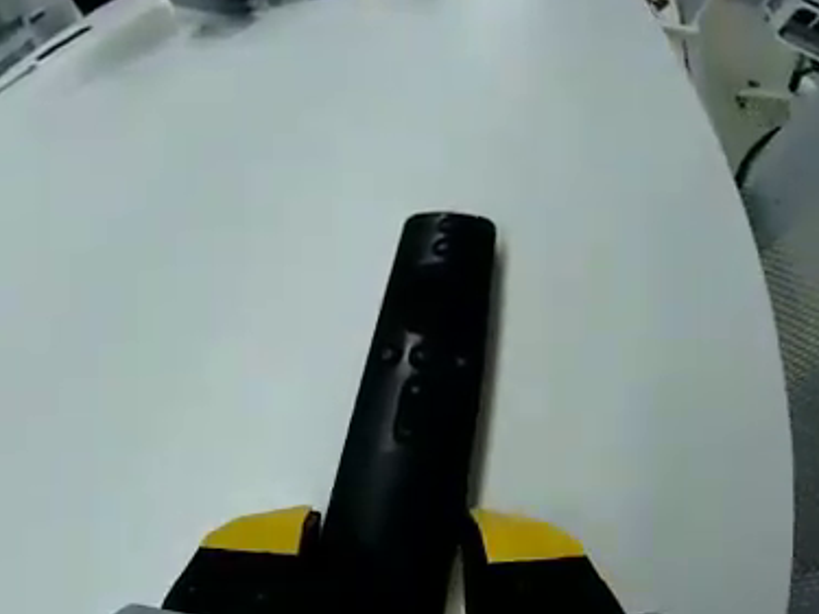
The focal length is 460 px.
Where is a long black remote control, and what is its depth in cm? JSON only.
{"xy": [396, 514], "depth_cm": 10.5}
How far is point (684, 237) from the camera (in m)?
0.183
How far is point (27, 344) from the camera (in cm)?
18.0
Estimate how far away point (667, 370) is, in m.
0.145
